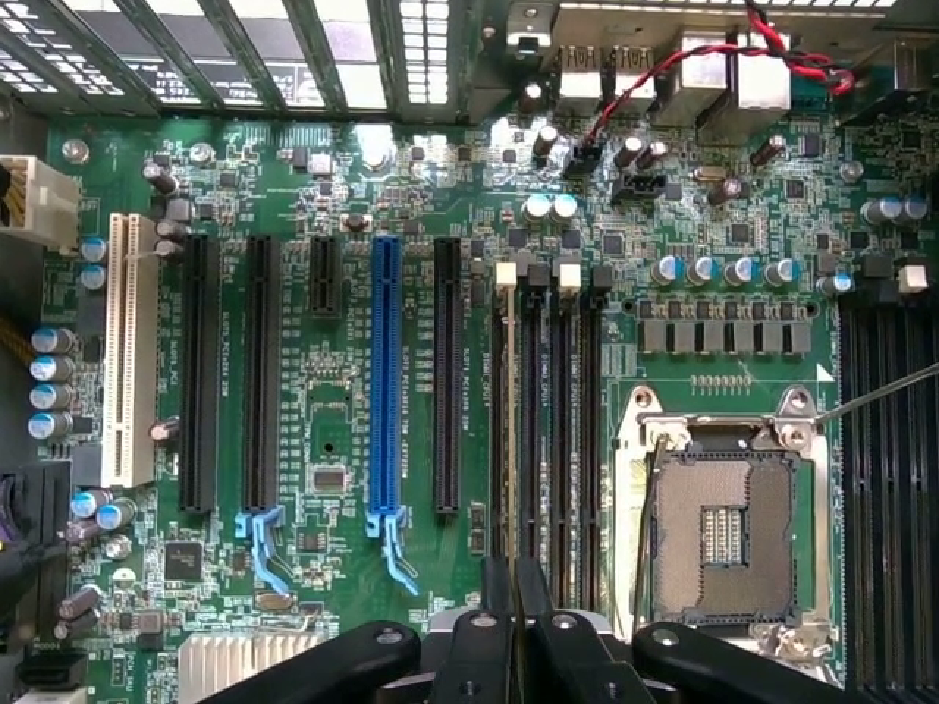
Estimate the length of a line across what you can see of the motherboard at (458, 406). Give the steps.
Actual size: about 27.3 cm
Edges: (37, 412), (836, 401)
Size in the image = sqrt((836 - 37)^2 + (412 - 401)^2) = 799 px
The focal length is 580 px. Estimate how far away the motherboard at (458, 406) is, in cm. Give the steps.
Distance from the camera = focal length * actual size / size in the image = 580 * 27.3 / 799 = 19.8 cm
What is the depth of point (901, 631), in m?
0.199
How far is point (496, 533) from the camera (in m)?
0.196
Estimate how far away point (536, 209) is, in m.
0.195
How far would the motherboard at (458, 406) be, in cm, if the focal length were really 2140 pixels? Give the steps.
Distance from the camera = focal length * actual size / size in the image = 2140 * 27.3 / 799 = 73.1 cm
